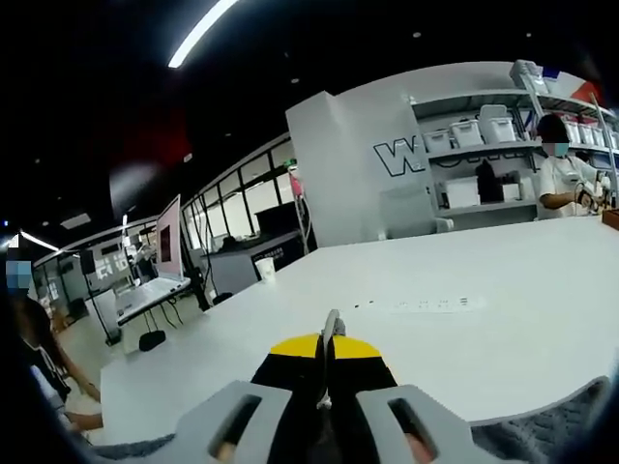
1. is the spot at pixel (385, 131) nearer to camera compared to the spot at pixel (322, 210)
Yes.
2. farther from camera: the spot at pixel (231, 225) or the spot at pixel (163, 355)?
The spot at pixel (231, 225).
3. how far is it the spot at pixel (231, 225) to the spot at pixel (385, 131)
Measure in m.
3.97 metres.
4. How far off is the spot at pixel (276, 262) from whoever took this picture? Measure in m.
2.44 metres.
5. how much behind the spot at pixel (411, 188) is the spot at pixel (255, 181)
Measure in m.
1.87 metres.
